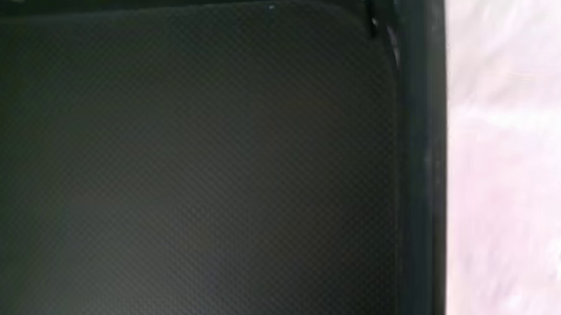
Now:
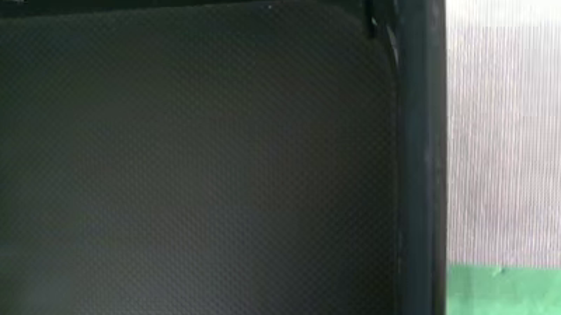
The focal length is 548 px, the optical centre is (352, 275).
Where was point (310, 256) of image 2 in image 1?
moved
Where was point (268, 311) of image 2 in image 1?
moved
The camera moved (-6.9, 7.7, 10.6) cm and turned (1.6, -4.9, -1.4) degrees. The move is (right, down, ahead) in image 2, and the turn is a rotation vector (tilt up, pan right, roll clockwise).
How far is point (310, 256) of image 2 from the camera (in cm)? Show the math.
Same point in image 1: it moved, so can't triangulate
Estimated depth: about 14.9 cm
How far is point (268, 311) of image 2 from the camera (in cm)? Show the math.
Same point in image 1: it moved, so can't triangulate
Estimated depth: about 15.3 cm
